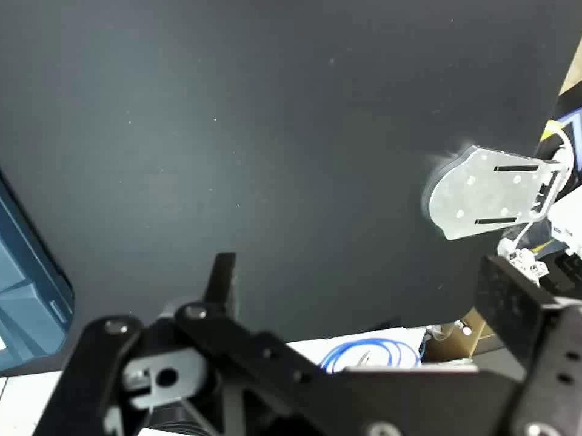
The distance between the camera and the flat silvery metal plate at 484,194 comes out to 87 centimeters.
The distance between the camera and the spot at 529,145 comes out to 85 centimeters.
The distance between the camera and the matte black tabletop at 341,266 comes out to 88 centimeters.
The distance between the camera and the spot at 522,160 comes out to 86 centimeters.
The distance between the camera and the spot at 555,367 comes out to 9 centimeters.
